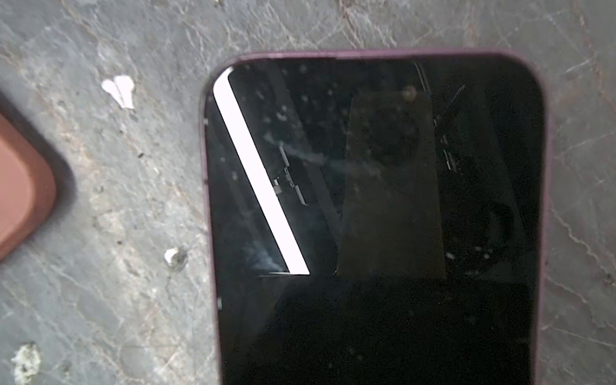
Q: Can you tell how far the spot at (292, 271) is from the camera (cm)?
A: It's roughly 8.6 cm from the lens.
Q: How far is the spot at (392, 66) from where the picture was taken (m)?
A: Approximately 0.079 m.
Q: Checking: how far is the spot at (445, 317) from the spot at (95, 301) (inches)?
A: ~4.3 in
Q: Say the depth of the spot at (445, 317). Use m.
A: It's 0.081 m away.
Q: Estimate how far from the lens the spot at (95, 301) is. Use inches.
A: Roughly 5.3 in from the viewpoint.
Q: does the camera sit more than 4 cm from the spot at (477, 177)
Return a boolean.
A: true
